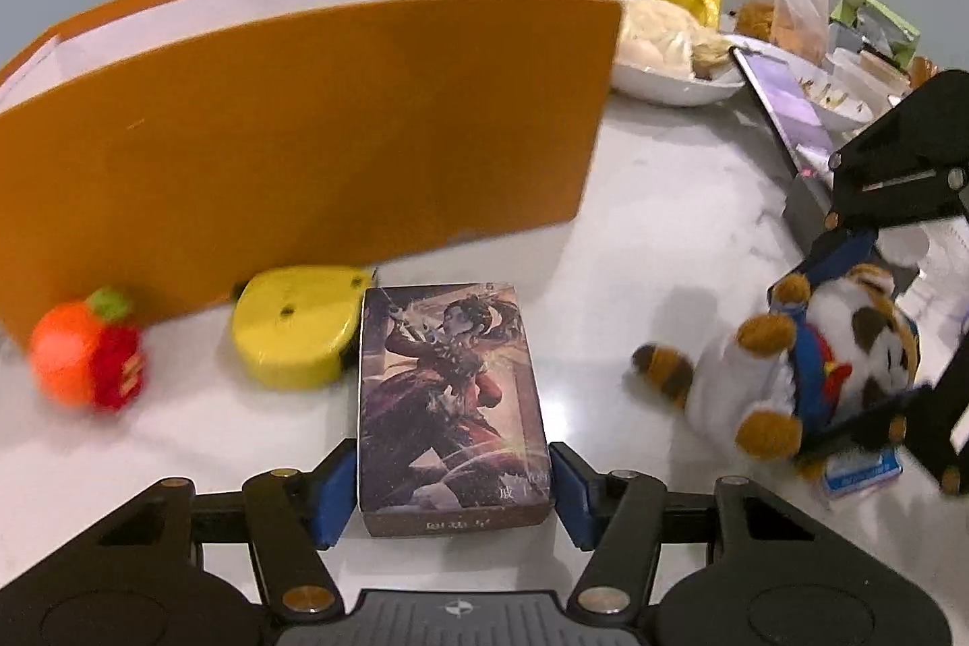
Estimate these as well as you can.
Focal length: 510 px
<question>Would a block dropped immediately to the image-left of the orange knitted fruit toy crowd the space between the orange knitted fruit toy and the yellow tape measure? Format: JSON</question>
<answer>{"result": "no"}</answer>
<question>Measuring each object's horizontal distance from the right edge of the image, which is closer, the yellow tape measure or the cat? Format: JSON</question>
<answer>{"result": "the cat"}</answer>
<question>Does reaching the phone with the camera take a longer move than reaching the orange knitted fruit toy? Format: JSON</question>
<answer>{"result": "yes"}</answer>
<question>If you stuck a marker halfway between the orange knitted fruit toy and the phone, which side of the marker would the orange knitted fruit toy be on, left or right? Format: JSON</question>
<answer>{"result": "left"}</answer>
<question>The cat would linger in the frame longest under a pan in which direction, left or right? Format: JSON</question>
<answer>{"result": "right"}</answer>
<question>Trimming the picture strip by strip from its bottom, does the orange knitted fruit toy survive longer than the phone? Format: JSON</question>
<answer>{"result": "no"}</answer>
